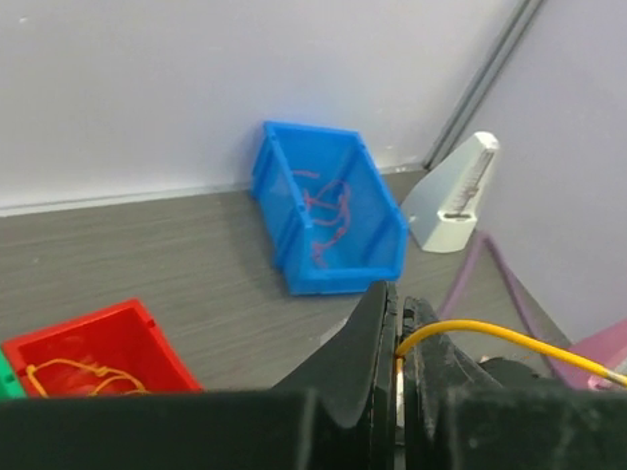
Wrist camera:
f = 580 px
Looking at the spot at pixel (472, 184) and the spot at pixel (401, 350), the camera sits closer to the spot at pixel (401, 350).
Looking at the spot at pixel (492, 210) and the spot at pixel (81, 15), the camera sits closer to the spot at pixel (81, 15).
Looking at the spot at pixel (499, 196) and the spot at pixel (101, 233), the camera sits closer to the spot at pixel (101, 233).
